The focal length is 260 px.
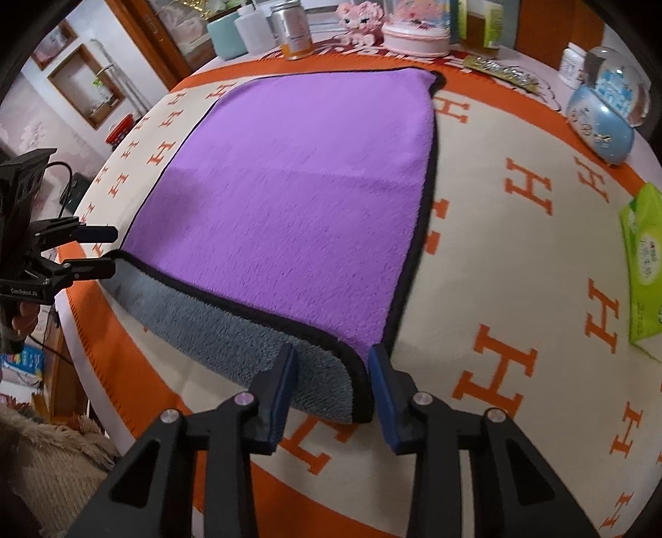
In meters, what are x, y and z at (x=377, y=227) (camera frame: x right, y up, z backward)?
(0.029, 0.036, -0.155)

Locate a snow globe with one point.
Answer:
[606,111]

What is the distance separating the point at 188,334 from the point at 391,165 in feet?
0.602

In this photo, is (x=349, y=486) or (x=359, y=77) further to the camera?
(x=359, y=77)

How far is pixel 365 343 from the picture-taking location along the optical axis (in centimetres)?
13.4

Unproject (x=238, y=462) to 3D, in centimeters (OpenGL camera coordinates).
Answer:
(-2.4, -4.6, -5.0)

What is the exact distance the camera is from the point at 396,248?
14.8cm

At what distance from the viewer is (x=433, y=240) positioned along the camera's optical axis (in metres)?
0.150

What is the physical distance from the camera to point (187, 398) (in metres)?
0.148

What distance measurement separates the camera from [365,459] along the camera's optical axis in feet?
0.384

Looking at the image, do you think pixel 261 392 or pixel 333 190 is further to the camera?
pixel 333 190

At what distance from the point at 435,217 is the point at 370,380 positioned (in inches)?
4.35

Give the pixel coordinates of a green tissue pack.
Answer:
(643,269)

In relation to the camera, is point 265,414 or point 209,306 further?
point 209,306

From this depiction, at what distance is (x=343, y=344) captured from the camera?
0.124 meters

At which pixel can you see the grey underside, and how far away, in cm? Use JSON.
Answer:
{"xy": [215, 326], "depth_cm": 14.0}

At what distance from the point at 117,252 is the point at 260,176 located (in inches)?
6.72

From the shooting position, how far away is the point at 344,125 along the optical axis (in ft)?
0.629

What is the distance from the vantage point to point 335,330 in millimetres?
140

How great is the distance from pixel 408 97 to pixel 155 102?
1.756 meters
